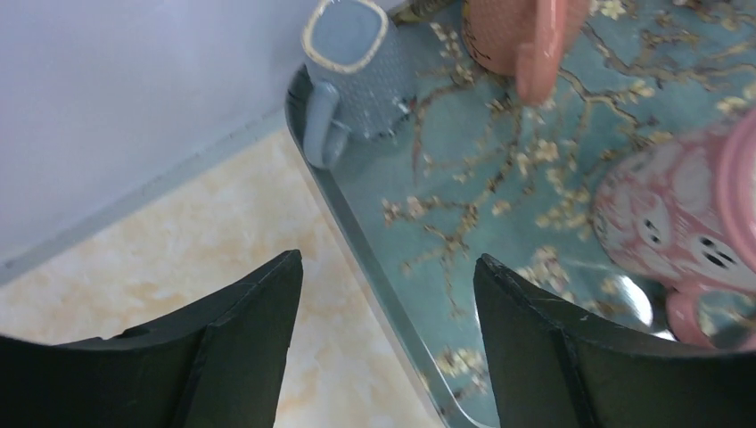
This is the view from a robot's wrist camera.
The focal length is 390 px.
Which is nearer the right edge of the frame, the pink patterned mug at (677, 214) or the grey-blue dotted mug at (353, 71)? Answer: the pink patterned mug
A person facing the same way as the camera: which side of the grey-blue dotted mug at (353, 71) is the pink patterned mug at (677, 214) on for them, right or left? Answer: right
